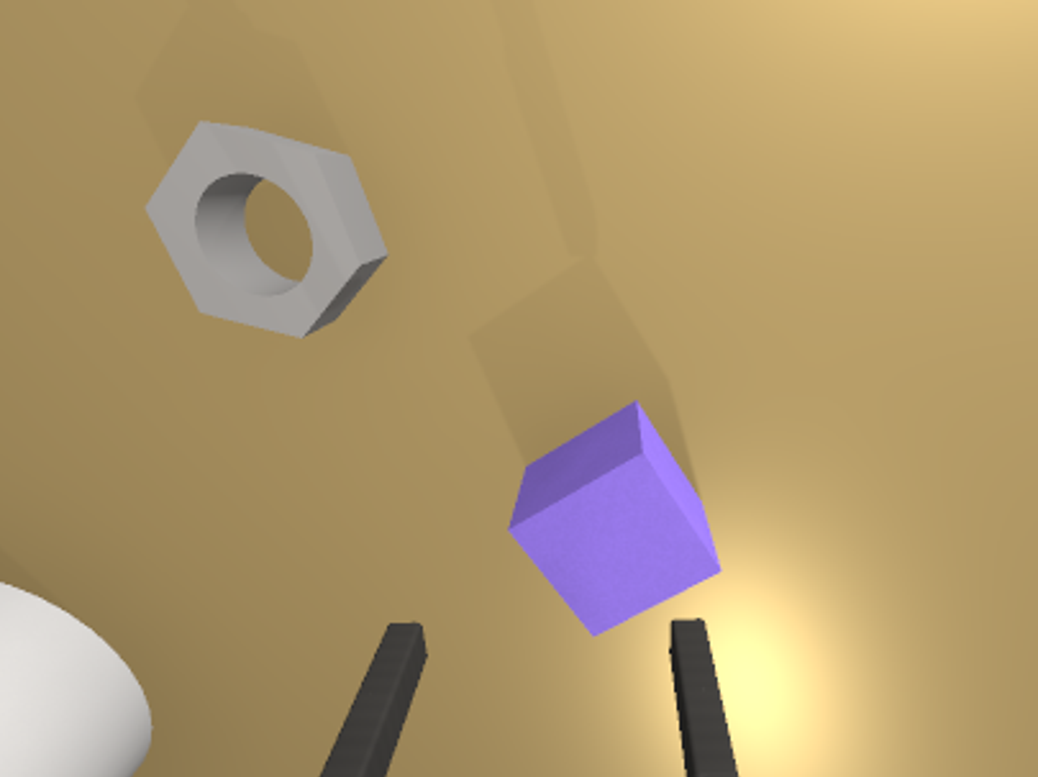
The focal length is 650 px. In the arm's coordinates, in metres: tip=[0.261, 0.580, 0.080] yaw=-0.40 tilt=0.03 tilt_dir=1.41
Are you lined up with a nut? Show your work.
Nut: at (221, 239)
Where the gripper would land: (558, 557)
Error right in the image ≈ -0.061 m
Error up in the image ≈ 0.058 m
Image right, in the arm's axes = (cos(yaw), sin(yaw)) = (cos(-0.40), sin(-0.40)) = (0.921, -0.389)
Image up, in the arm's axes = (-sin(yaw), cos(yaw)) = (0.389, 0.921)
Move = error right · image right + error up · image up = -0.061 · (0.921, -0.389) + 0.058 · (0.389, 0.921) = (-0.034, 0.077) m
Goal = tip + move = (0.261, 0.580) + (-0.034, 0.077) = (0.227, 0.657) m
Length of the move = √((-0.034)² + 0.077²) = 0.084 m
Lined up (within 0.02 m)? 0.084 ≥ 0.02, so no
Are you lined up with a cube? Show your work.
Cube: at (613, 521)
Where the gripper would land: (558, 557)
Error right in the image ≈ 0.011 m
Error up in the image ≈ 0.008 m
Image right, in the arm's axes = (cos(yaw), sin(yaw)) = (cos(-0.40), sin(-0.40)) = (0.921, -0.389)
Image up, in the arm's axes = (-sin(yaw), cos(yaw)) = (0.389, 0.921)
Move = error right · image right + error up · image up = 0.011 · (0.921, -0.389) + 0.008 · (0.389, 0.921) = (0.013, 0.003) m
Goal = tip + move = (0.261, 0.580) + (0.013, 0.003) = (0.274, 0.583) m
Length of the move = √(0.013² + 0.003²) = 0.013 m
Lined up (within 0.02 m)? 0.013 < 0.02, so yes
